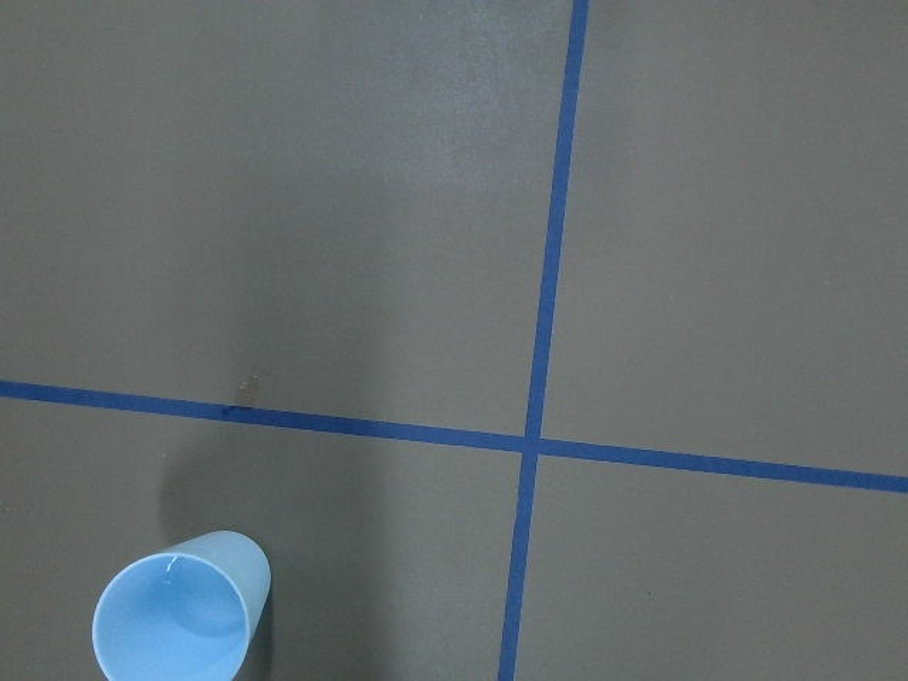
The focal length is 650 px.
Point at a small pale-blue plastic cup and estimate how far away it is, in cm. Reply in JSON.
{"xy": [178, 616], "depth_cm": 39.0}
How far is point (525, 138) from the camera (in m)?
0.416
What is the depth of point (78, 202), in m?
0.407
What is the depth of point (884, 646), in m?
0.414
